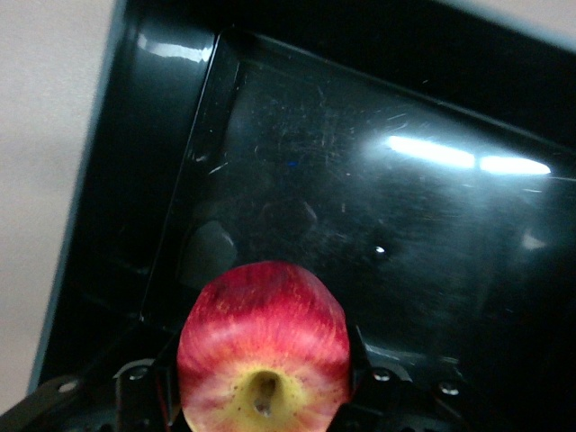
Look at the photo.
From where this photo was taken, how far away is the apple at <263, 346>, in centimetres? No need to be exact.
About 11 centimetres.

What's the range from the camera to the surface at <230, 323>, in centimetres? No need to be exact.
About 11 centimetres.

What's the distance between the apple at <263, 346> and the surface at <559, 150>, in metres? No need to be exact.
About 0.24 metres.

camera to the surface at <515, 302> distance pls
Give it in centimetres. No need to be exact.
About 25 centimetres.

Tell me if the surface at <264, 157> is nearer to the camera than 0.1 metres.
Nope.

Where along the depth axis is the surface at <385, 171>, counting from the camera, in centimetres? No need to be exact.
About 24 centimetres.

